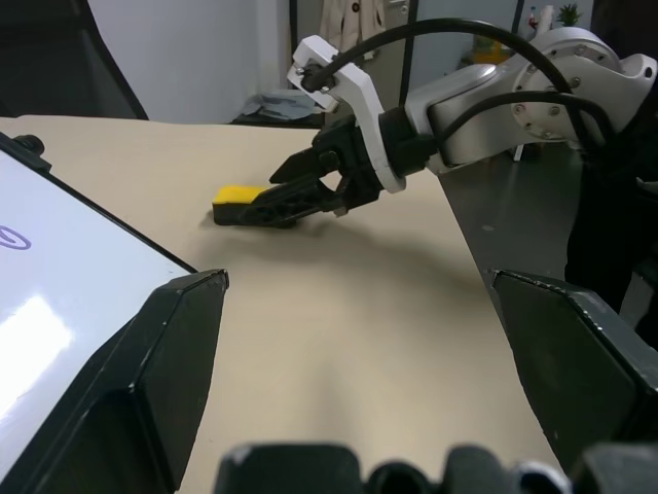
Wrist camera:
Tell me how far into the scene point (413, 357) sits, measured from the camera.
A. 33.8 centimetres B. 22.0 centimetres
B
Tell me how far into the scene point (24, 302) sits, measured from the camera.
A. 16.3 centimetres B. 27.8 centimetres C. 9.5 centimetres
A
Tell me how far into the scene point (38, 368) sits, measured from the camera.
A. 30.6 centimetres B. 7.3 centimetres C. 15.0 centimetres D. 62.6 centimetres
C
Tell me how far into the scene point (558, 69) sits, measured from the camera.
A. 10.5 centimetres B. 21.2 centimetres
B
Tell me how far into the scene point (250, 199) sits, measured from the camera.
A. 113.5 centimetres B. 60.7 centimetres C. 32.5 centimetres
C
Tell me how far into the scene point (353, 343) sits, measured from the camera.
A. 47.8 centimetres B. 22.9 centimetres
B
